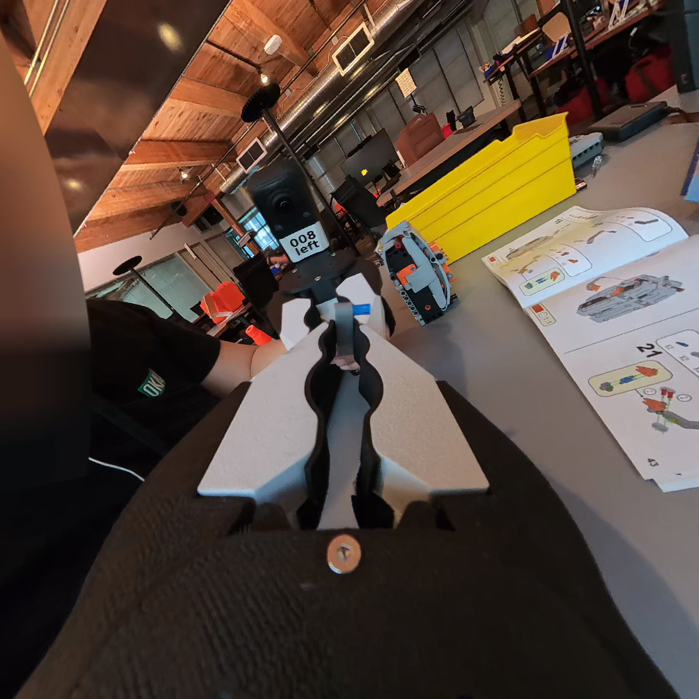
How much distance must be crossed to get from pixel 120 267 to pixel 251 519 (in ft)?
15.642

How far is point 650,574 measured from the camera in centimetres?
11.6

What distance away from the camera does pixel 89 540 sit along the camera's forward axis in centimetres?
24.0

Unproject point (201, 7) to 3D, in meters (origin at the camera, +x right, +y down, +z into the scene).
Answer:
(-1.101, -2.549, 2.188)

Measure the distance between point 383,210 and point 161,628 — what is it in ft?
7.602

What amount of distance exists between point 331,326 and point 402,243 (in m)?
0.249

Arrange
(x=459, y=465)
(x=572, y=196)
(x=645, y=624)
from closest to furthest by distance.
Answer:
1. (x=459, y=465)
2. (x=645, y=624)
3. (x=572, y=196)

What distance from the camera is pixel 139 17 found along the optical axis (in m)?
2.231

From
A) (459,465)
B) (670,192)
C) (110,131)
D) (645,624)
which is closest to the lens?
(459,465)

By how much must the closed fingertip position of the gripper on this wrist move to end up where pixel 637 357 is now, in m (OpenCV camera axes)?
(0.181, 0.018, 0.030)

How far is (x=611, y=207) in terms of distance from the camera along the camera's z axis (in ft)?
1.100

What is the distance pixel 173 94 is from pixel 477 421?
543.1 centimetres

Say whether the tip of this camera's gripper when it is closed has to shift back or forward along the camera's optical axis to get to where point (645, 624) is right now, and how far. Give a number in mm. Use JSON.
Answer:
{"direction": "back", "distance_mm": 45}

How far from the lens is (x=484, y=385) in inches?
9.60

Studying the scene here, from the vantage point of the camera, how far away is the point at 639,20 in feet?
6.629

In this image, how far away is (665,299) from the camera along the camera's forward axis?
197mm

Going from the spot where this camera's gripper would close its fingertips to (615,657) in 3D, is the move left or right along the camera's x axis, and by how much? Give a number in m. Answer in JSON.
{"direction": "right", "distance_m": 0.040}

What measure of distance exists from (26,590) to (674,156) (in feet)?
2.401

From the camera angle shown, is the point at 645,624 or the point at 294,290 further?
the point at 294,290

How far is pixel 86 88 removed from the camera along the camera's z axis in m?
2.534

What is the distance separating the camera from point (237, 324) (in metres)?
2.859

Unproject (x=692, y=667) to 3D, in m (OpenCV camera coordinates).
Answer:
(0.112, 0.104, 0.096)

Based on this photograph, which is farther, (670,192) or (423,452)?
(670,192)

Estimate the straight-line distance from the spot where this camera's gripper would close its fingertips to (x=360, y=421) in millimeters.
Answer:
177

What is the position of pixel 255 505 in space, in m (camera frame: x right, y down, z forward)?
(-0.020, 0.033, 0.062)

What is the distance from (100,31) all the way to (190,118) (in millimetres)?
2949

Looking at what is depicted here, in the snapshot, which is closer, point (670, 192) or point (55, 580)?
point (55, 580)
